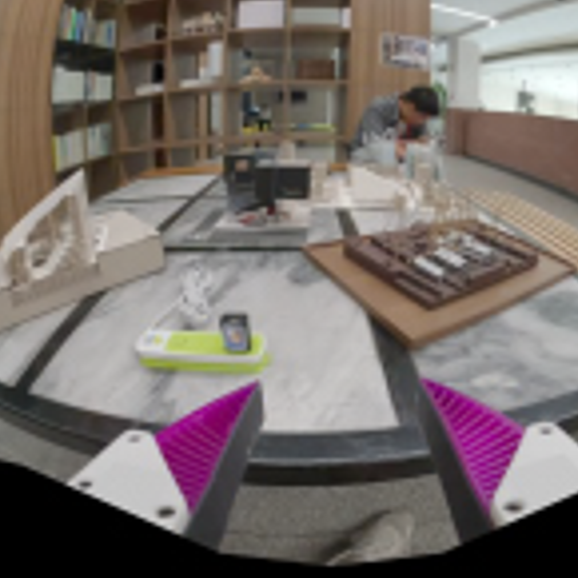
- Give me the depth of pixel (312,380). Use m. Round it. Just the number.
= 0.5
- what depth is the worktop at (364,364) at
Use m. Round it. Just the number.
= 0.5
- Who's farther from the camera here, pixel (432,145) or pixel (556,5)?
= pixel (556,5)
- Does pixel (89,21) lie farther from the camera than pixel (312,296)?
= Yes
